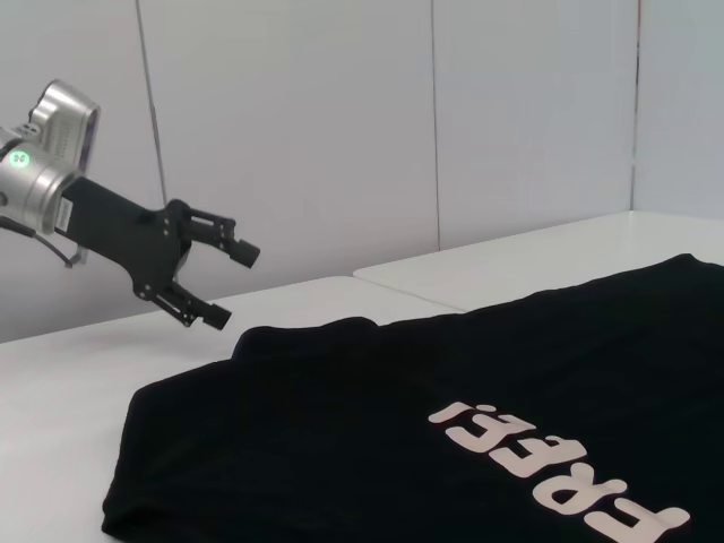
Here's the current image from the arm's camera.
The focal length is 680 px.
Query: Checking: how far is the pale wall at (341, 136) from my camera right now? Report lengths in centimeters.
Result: 91.7 centimeters
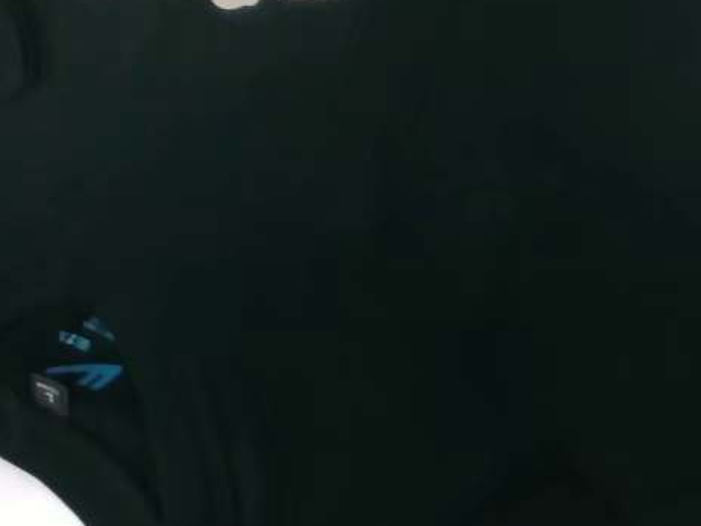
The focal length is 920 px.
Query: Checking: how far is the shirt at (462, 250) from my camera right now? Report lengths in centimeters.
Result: 24.5 centimeters
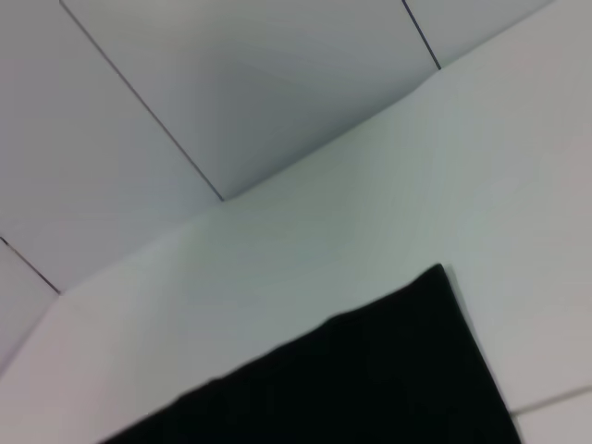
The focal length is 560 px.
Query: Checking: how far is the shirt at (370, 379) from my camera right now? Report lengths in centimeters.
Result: 40.0 centimeters
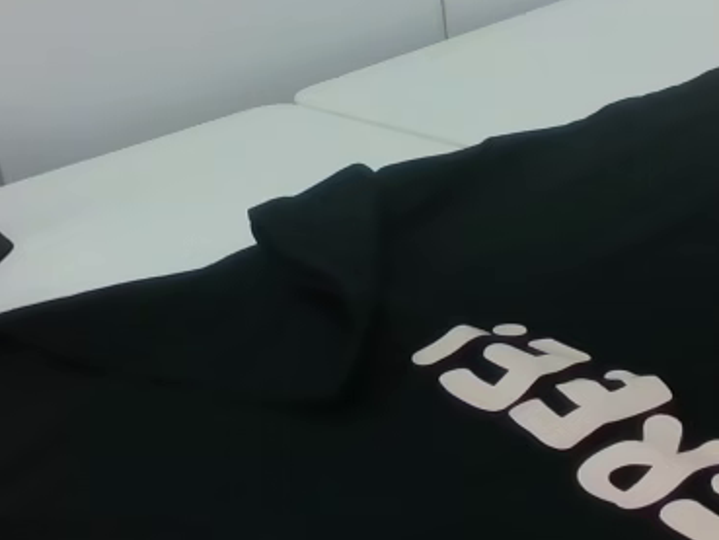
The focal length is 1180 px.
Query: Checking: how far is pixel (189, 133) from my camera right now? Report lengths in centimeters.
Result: 84.3 centimeters
